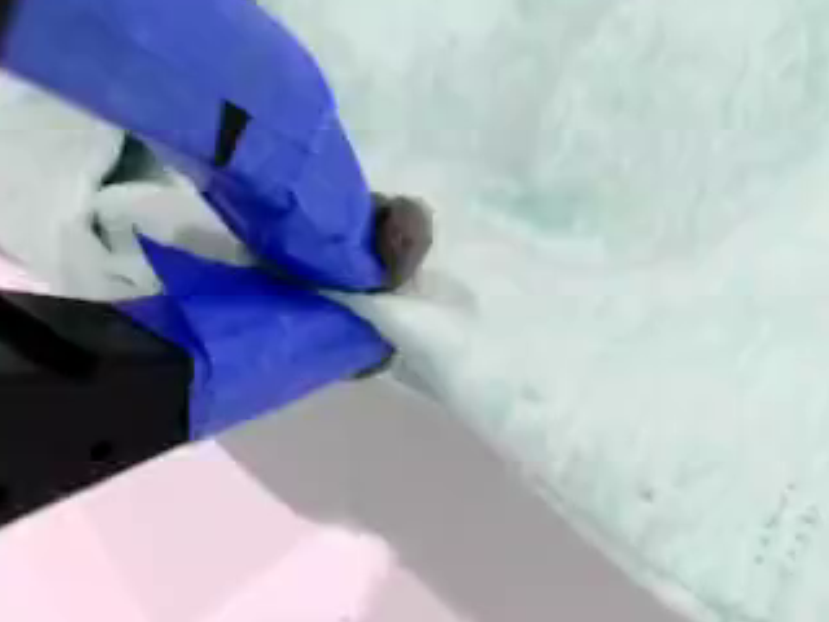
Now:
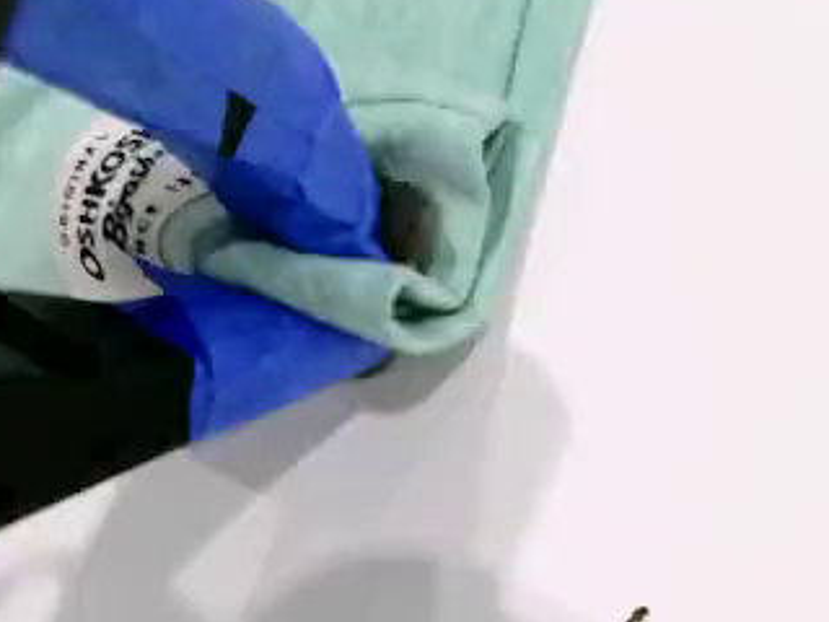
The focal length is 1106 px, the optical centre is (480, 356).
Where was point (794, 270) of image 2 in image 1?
out of view
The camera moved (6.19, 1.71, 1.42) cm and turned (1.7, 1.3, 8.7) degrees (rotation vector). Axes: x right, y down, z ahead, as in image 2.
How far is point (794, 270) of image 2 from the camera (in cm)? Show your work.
Match in image 1: out of view, so can't triangulate
Estimated depth ≈ 9.3 cm
